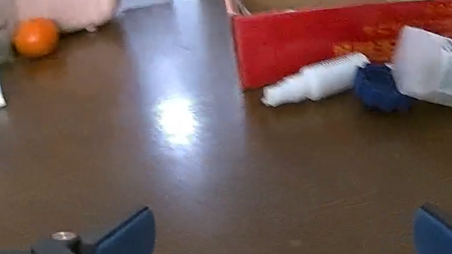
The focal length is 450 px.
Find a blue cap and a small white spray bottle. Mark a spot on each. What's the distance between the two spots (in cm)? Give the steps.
Blue cap: at (380, 88), depth ≈ 34.7 cm
Small white spray bottle: at (314, 78), depth ≈ 37.6 cm
Gap across the image ≈ 5.1 cm
Depth gap = 37.6 - 34.7 = 2.9 cm
Distance = √(gap across the image² + depth gap²) = √(5.1² + 2.9²) = 5.9 cm
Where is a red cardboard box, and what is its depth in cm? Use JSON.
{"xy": [380, 36], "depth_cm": 41.1}
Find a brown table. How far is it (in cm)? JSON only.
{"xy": [199, 181], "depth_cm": 29.5}
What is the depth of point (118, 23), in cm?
67.9
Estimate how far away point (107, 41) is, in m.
0.604
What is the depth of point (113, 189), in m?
0.289
